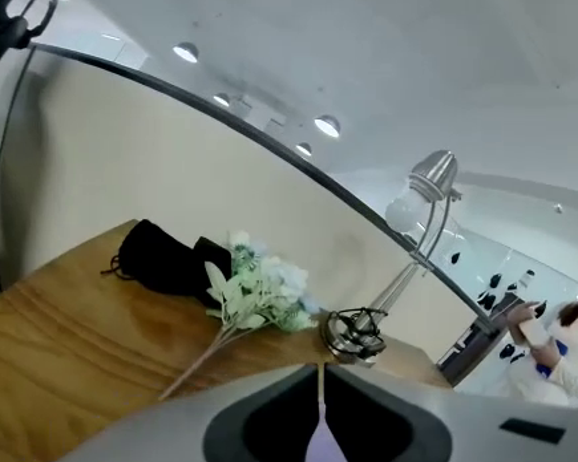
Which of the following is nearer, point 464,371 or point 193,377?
point 193,377

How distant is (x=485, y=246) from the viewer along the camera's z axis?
101.38 inches

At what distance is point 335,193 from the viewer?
0.427m

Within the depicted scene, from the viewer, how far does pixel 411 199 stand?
0.771 ft

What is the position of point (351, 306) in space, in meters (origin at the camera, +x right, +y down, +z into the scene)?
(0.166, 0.200, 0.493)

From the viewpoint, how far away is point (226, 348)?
9.22 inches

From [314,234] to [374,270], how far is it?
189 mm

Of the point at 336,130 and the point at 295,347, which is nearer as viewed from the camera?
the point at 295,347

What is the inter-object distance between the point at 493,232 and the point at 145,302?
4356mm

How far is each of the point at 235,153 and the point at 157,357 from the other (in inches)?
13.96

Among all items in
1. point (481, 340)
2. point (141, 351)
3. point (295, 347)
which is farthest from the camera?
point (481, 340)

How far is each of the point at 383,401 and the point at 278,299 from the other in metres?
0.258

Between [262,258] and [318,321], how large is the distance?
218 mm

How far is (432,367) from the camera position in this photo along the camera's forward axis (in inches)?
18.84

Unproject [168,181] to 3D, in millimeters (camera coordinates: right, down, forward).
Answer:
(-241, -105, 383)

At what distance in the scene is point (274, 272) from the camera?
0.298 meters

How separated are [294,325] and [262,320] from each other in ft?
0.206

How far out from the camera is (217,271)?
0.263m

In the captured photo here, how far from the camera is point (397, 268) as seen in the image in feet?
1.582

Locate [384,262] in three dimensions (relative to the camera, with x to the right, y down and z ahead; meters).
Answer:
(0.245, 0.076, 0.473)

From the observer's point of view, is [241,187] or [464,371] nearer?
[241,187]

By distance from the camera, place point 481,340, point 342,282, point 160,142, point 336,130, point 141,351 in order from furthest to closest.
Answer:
point 336,130 → point 481,340 → point 342,282 → point 160,142 → point 141,351

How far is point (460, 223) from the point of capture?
3.157 m
